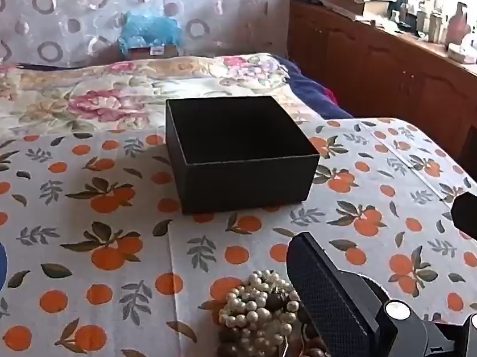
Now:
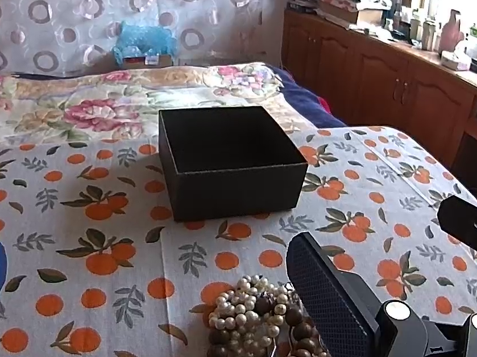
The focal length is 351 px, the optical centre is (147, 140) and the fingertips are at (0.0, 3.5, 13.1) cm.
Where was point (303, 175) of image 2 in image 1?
[314, 166]
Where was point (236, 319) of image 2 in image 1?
[247, 316]
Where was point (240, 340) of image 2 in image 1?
[251, 338]
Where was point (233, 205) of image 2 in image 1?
[243, 197]
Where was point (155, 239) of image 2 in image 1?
[162, 233]
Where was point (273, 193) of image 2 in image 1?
[283, 185]
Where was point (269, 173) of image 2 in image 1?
[278, 165]
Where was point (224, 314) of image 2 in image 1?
[235, 311]
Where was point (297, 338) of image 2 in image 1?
[310, 336]
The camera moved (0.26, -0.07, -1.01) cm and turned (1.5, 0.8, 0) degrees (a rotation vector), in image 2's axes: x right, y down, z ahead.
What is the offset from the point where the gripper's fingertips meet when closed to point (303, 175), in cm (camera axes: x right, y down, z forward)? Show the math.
Same point in image 1: (314, 166)
Lens distortion: too large to triangulate
Depth by eye ≈ 30.7 cm
Right of the camera ≈ 14.8 cm
Down from the camera ≈ 3.3 cm
Offset = (right, down, depth) - fingertips = (14.8, 3.3, 30.7) - (0.0, 3.5, 13.1) = (14.8, -0.2, 17.6) cm
If I closed now, would that point be between the fingertips? no
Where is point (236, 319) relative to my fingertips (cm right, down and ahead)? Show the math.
Same point in image 1: (247, 316)
Lens distortion: too large to triangulate
Depth by eye ≈ 20.3 cm
Right of the camera ≈ 5.9 cm
Down from the camera ≈ 11.8 cm
Offset = (right, down, depth) - fingertips = (5.9, 11.8, 20.3) - (0.0, 3.5, 13.1) = (5.9, 8.3, 7.2) cm
If I closed now, would that point be between the fingertips? no
